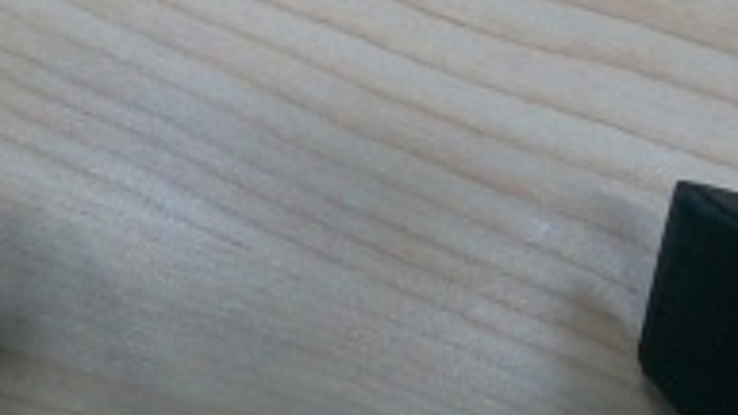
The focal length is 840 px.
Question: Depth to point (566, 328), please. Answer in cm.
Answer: It's roughly 10.8 cm from the lens.

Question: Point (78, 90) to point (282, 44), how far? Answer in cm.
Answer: They're about 3.0 cm apart.

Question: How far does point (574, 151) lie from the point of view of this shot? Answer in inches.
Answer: That's 4.7 in.

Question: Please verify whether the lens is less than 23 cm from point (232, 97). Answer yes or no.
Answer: Yes.

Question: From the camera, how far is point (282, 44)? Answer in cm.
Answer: About 12.2 cm from the camera.

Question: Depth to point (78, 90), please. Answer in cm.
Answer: Roughly 11.4 cm from the viewpoint.

